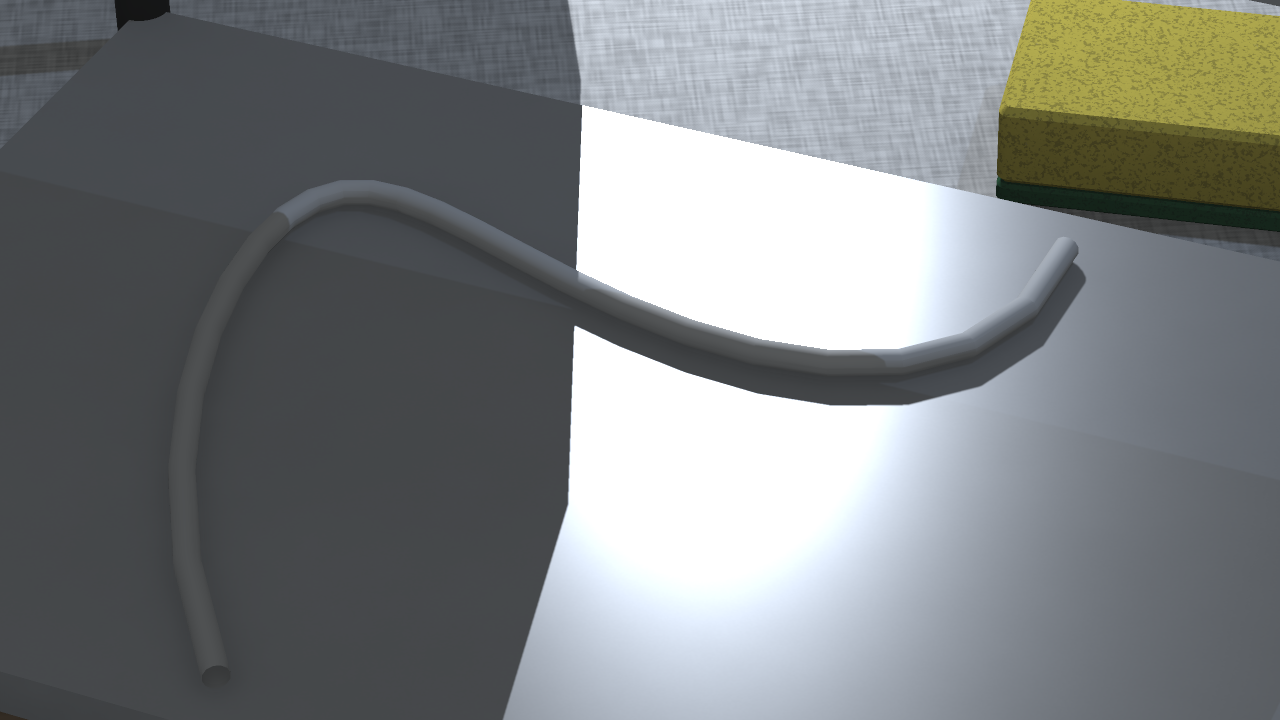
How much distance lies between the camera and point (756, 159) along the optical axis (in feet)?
3.873

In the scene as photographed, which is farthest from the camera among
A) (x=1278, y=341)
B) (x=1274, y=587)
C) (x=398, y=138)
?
(x=398, y=138)

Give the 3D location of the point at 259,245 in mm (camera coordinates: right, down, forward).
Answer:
(-100, -30, 1141)

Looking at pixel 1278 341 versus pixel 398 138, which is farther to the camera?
pixel 398 138

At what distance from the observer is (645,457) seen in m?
1.074

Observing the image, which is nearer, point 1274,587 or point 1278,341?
point 1274,587

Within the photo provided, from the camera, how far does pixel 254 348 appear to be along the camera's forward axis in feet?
3.655

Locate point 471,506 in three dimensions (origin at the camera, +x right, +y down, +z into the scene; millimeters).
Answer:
(-41, 36, 1059)

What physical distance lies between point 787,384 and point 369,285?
117 millimetres

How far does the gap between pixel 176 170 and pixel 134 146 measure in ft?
0.057

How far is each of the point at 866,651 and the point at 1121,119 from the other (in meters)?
0.216

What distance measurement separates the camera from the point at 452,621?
1024 millimetres

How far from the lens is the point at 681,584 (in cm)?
103.4

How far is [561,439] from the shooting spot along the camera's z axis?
3.545 feet

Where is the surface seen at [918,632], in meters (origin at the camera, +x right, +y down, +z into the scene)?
(0.065, 0.064, 1.018)

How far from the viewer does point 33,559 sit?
104.6cm

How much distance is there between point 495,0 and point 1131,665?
0.359 metres

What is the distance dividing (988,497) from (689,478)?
73 mm

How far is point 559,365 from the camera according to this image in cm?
110.6

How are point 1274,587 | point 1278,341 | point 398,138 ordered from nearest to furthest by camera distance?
point 1274,587
point 1278,341
point 398,138

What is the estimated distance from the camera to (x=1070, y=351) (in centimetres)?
110.7

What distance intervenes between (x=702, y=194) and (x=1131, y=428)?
0.150 m

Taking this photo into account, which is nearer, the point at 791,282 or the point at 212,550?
the point at 212,550
